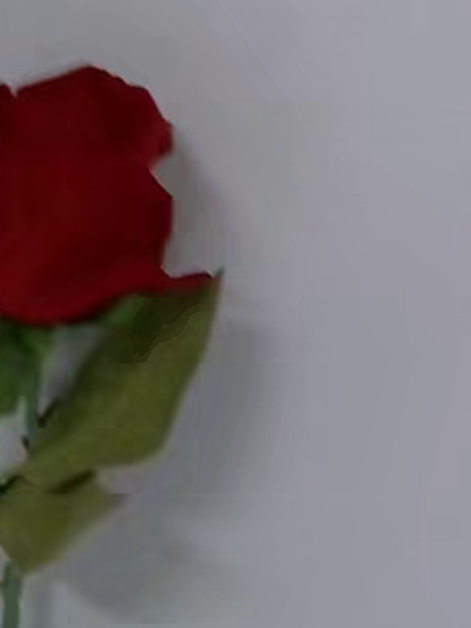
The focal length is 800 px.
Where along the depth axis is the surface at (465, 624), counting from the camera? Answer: Roughly 22.4cm
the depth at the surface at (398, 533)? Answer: Roughly 22.7cm
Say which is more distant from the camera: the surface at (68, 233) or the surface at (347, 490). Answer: The surface at (347, 490)
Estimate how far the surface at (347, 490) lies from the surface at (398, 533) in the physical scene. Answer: Roughly 1.8cm
